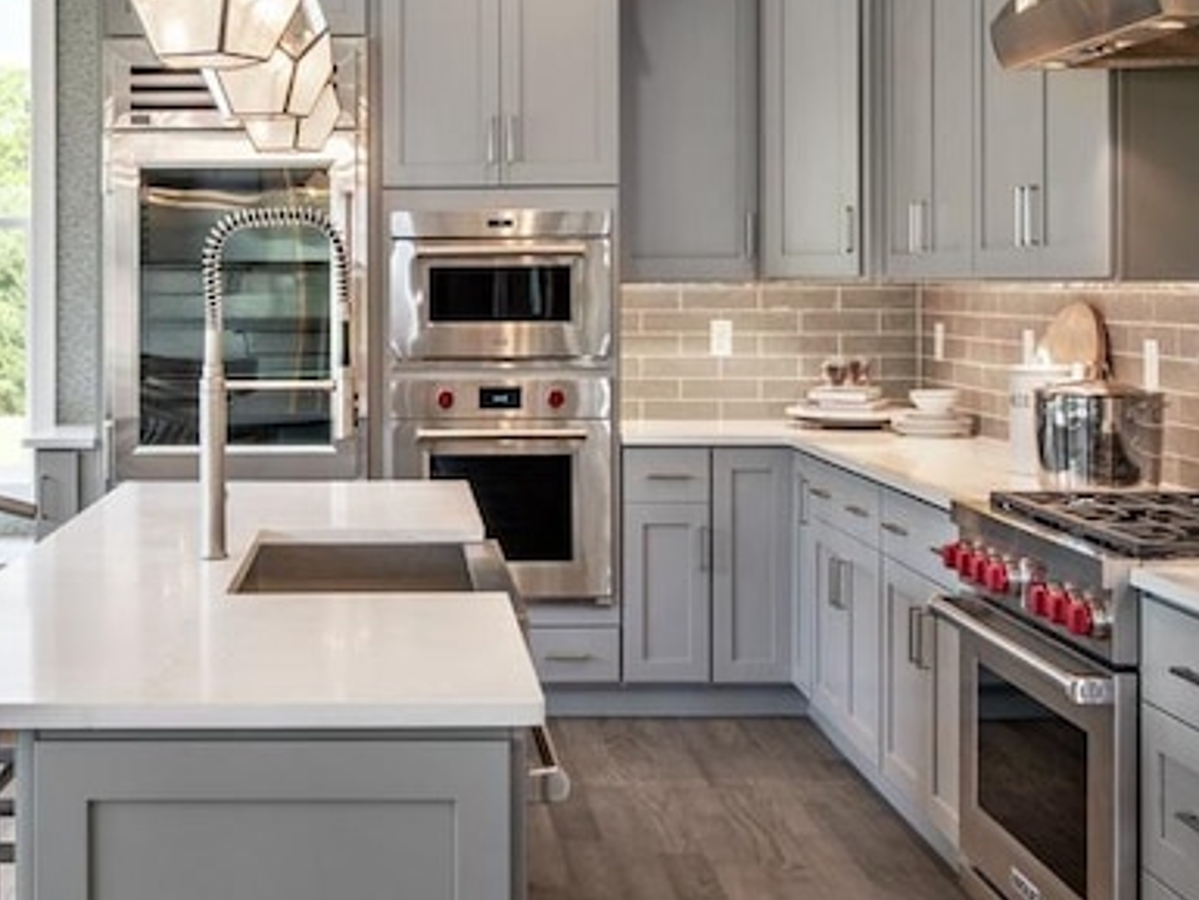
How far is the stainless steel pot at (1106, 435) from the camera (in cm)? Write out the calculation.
Edge pixels: (1033, 435), (1162, 435)
Real size ≈ 28.0 cm
Size in the image = 1162 − 1033 = 129 px
Focal length ≈ 1820 px
Depth = focal length × real size ÷ size in the image = 1820 × 28.0 ÷ 129 = 395.0 cm
